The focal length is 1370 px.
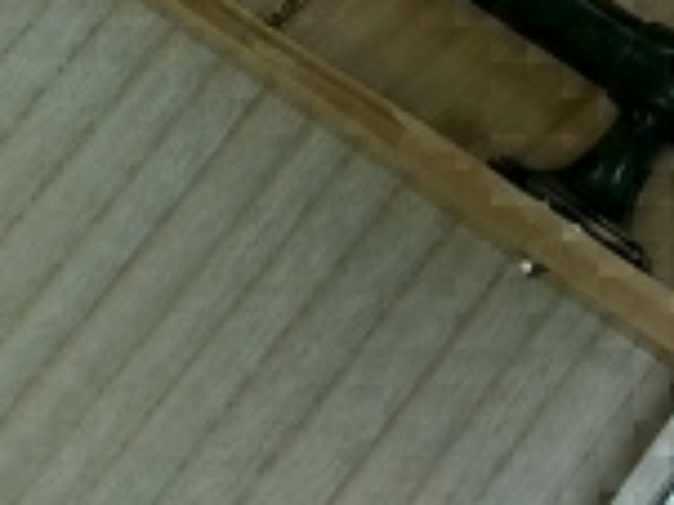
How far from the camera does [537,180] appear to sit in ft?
1.14

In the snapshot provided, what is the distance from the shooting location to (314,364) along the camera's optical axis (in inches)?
17.12

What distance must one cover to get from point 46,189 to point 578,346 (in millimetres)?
179

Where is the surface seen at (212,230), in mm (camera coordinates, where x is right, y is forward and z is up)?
(-39, 448, 7)

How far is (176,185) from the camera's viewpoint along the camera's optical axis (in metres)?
0.45

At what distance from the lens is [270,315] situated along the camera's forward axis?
44.0 cm

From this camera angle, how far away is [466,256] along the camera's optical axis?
426mm

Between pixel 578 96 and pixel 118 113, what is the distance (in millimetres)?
148

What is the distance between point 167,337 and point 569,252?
0.16m

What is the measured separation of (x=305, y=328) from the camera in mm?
437

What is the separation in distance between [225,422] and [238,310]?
0.04 metres

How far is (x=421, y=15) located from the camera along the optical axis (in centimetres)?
44.8

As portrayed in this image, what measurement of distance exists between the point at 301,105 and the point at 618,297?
3.93 inches

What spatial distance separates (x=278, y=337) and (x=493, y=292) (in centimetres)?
6.9

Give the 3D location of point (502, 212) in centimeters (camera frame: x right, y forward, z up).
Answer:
(4.1, 34.0, 1.0)

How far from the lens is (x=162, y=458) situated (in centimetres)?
44.3

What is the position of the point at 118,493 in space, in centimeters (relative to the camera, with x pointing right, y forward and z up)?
(-6.7, 44.5, -7.5)

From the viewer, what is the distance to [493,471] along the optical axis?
0.42 m
